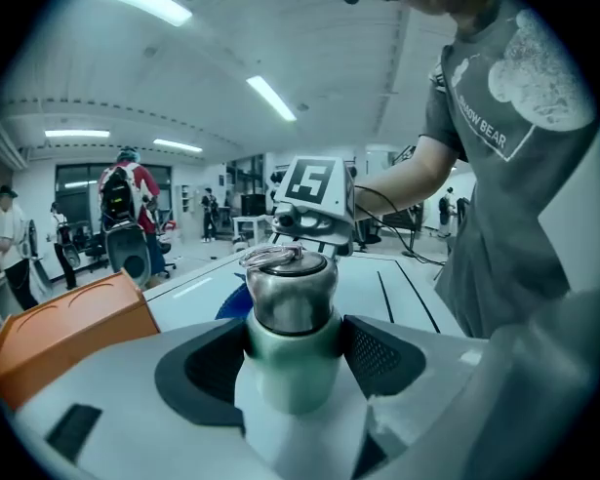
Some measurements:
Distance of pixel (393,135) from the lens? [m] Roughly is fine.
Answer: Estimated at 2.88 metres.
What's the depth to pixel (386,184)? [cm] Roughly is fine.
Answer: Approximately 22 centimetres.
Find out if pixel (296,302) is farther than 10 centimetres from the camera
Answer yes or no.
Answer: No.
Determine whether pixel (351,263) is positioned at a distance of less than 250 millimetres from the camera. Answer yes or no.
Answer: No.
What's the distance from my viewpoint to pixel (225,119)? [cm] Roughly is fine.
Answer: About 241 centimetres from the camera.
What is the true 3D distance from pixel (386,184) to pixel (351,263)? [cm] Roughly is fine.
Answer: About 28 centimetres apart.
